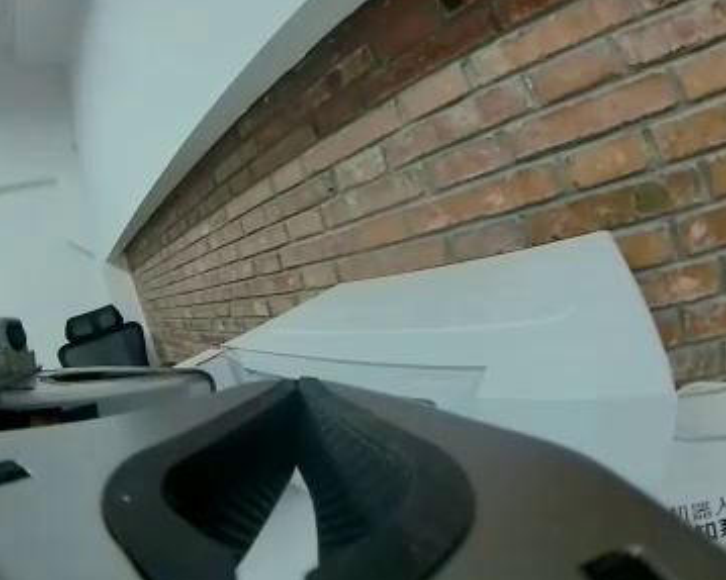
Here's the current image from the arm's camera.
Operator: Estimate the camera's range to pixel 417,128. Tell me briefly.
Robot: 0.441m, roughly.
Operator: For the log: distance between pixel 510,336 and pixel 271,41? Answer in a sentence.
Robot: I'd say 0.507m.
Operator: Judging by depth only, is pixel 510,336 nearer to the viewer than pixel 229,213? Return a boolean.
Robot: True
